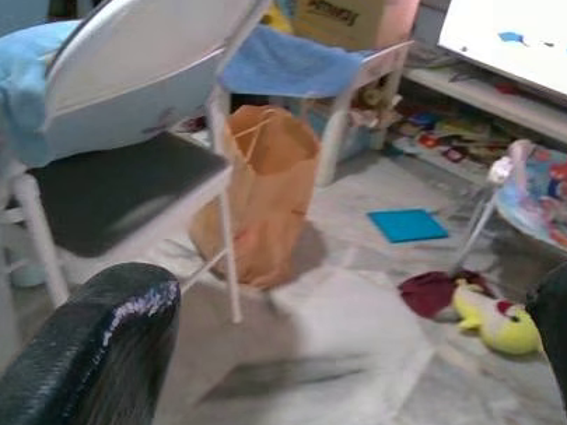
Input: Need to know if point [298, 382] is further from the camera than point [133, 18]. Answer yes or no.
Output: Yes
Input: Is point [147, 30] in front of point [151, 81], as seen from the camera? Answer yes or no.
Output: Yes
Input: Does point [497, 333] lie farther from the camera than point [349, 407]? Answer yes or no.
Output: Yes
